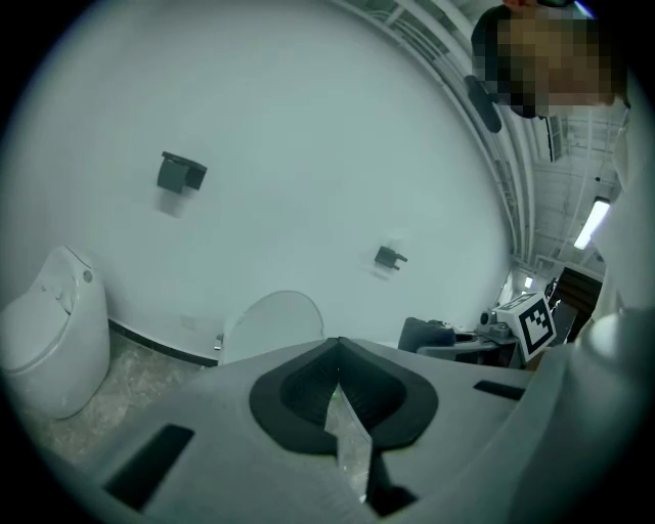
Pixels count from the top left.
Query: How much extra depth does pixel (377, 219) have over pixel (302, 383)? (in inches)
Result: Estimated 31.0in.
Query: Which is closer: pixel (412, 167), pixel (223, 310)?
Result: Pixel (223, 310).
Query: How far does the camera sit from pixel (383, 123)? (in inches)
Result: I'd say 27.0in.
